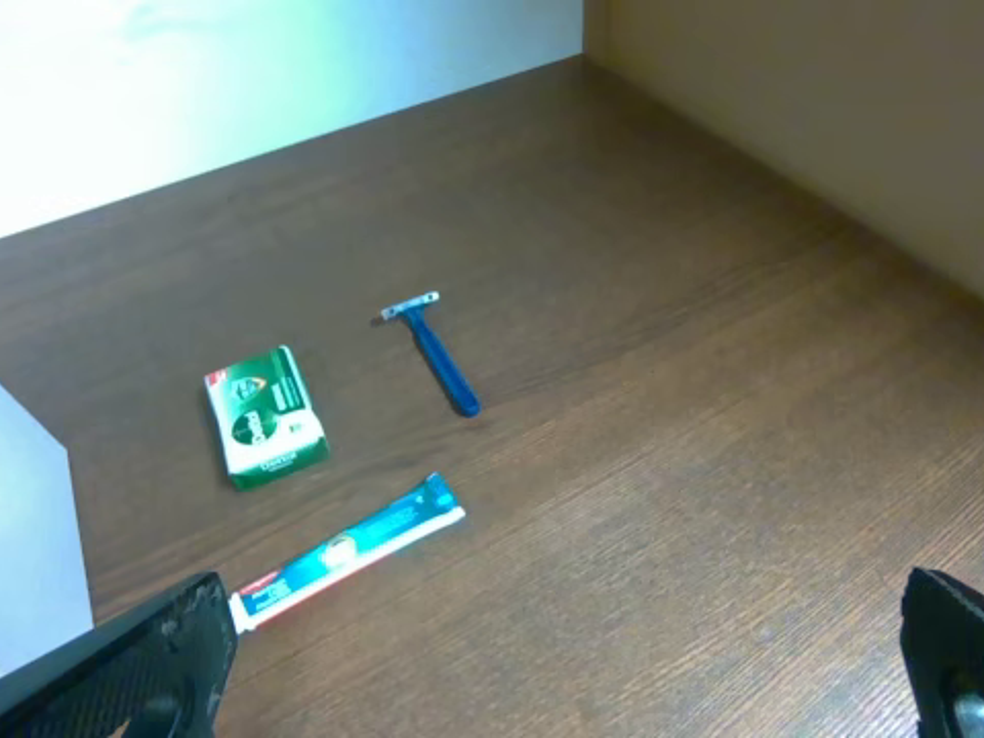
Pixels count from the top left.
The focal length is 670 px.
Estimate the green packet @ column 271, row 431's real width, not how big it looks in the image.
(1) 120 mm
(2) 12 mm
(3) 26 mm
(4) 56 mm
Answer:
4
